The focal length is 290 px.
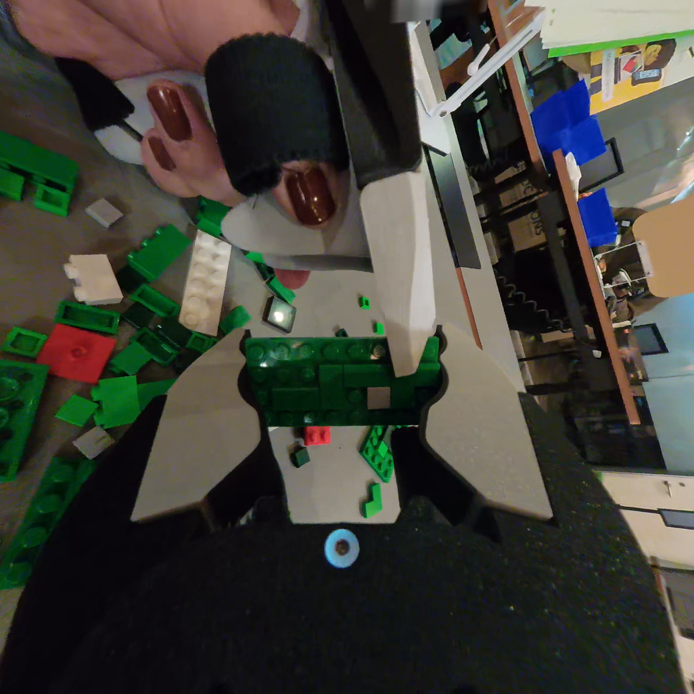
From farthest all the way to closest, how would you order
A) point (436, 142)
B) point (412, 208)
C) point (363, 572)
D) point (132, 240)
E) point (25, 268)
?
1. point (436, 142)
2. point (132, 240)
3. point (25, 268)
4. point (412, 208)
5. point (363, 572)

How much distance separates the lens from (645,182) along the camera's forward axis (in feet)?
8.679

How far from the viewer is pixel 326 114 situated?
0.223 feet

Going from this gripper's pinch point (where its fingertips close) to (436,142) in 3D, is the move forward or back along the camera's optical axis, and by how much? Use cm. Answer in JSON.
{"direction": "forward", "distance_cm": 26.3}

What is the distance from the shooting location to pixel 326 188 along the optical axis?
77 millimetres

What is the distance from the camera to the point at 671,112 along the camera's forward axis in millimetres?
2477

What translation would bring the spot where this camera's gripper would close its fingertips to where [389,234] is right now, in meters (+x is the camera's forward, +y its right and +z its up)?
(-0.072, 0.012, 0.019)

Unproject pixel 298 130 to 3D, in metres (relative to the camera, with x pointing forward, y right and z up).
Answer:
(0.067, -0.011, 0.050)

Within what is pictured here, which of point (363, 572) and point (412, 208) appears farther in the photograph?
point (412, 208)

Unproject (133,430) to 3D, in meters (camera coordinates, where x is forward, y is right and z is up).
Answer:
(0.075, -0.055, -0.022)

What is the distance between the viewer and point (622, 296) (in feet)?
4.939

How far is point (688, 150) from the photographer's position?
2458 mm

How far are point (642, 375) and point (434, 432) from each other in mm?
1937

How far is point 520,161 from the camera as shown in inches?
57.39

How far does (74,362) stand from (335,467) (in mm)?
128

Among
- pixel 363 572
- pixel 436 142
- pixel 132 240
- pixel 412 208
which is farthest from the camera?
pixel 436 142

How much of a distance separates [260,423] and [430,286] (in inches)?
2.36

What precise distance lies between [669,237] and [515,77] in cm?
91.9

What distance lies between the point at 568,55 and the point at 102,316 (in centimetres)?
39.4

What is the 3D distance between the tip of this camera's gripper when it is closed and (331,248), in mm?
60

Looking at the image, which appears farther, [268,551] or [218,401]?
[218,401]

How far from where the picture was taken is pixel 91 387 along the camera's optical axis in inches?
3.88

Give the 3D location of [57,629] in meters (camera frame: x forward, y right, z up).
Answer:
(0.044, -0.044, -0.043)

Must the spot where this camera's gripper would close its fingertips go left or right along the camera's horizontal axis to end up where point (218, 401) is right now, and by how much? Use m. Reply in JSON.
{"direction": "left", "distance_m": 0.036}

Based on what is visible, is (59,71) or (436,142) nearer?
(59,71)

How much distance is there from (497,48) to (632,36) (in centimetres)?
183.2

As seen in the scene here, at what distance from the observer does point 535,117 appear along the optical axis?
138.0cm
